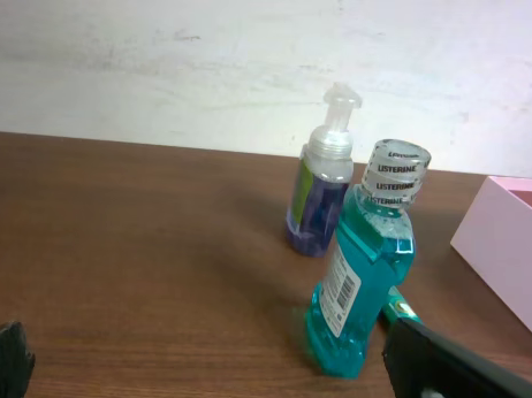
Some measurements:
Input: From the jaws, how far left or right is the box at [516, 236] (mm)? Positive means right.
Output: 296
Input: After a 80 mm push forward along its pointing axis, is the end effector still shy of the teal bottle at [373, 258]? (Y/N)
Output: Y
Input: Say the depth of the box at [516, 236]. (in mm)
Output: 359
Input: gripper has to go right for the teal bottle at [373, 258]? (Y/N)
Output: Y
